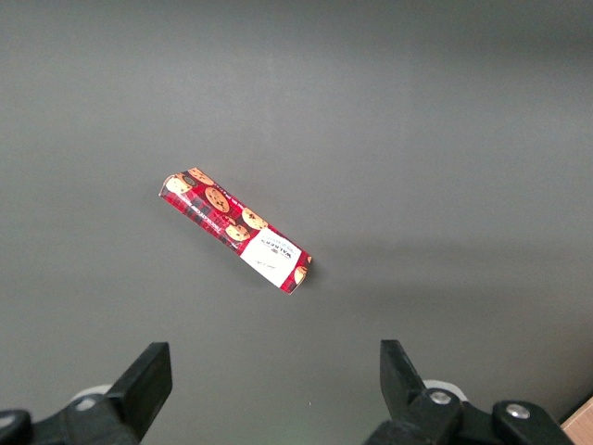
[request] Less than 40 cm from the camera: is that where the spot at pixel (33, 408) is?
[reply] no
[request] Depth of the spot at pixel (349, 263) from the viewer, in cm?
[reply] 58.4 cm
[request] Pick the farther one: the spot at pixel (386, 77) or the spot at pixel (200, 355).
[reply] the spot at pixel (200, 355)
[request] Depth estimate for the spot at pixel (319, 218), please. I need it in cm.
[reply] 56.7 cm
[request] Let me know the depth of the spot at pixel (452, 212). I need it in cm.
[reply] 56.4 cm
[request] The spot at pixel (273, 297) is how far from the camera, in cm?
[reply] 60.0 cm
